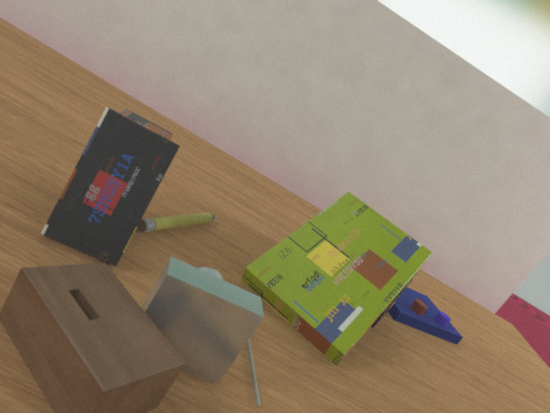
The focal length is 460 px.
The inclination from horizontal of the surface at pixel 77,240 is 77 degrees.
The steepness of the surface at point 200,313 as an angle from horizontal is 90 degrees.
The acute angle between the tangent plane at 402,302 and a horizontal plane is 0 degrees.
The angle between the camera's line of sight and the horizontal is 16 degrees.
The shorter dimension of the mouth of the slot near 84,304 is 0.3 in.
